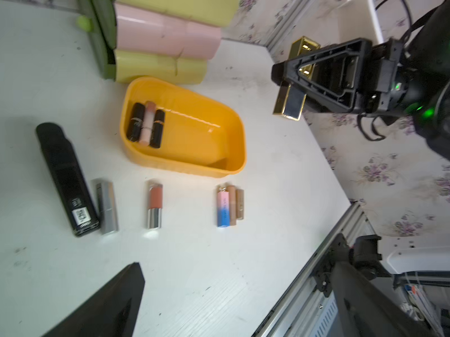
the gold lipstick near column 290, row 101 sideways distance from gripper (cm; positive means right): 5
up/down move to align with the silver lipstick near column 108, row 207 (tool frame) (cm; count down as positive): 10
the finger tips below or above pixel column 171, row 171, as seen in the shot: below
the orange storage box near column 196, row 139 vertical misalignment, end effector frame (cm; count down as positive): 6
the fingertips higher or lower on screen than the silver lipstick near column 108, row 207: lower
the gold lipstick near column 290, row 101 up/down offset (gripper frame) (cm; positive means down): -5
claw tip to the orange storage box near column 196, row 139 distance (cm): 38
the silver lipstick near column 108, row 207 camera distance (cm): 29
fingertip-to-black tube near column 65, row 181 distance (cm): 29
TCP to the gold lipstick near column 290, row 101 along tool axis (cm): 14
